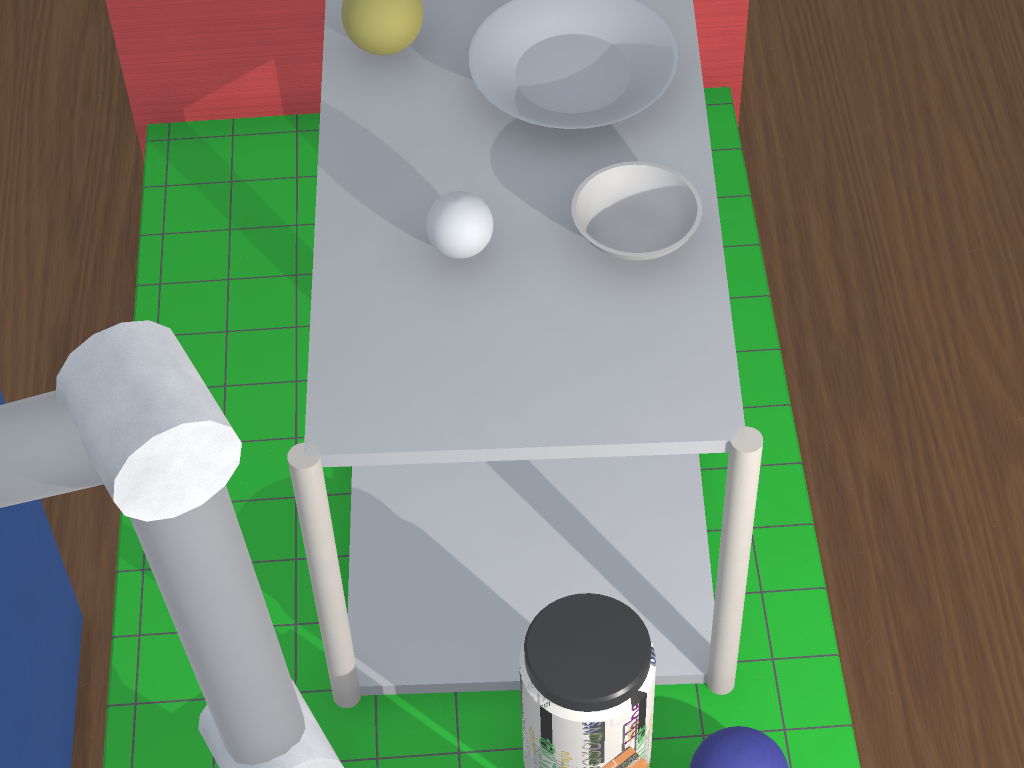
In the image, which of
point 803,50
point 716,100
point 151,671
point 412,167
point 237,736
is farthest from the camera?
point 803,50

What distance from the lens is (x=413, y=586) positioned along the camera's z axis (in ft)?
4.794

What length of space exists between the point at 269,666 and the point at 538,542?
361 millimetres

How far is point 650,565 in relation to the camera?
4.813 feet

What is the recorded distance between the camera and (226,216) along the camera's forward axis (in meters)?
1.712

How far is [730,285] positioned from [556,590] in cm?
33.4

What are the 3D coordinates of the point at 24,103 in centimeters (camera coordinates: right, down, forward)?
(-72.4, -41.7, 299.8)

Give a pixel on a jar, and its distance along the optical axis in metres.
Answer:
(586, 683), 1.251 metres

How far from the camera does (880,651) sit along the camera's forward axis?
2.377 metres

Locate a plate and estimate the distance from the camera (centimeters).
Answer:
(573, 60), 139.9 centimeters

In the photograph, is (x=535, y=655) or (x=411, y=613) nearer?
(x=535, y=655)

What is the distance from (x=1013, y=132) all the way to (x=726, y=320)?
5.850 feet

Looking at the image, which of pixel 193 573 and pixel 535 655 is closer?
pixel 193 573

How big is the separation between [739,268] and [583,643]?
0.490 meters

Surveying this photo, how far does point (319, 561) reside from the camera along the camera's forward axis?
1269 millimetres

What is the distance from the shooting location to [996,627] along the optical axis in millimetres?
2393

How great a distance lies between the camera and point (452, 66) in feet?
4.607

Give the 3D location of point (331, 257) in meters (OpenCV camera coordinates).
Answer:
(-0.116, -0.081, 1.296)

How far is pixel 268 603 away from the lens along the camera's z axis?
1470 millimetres
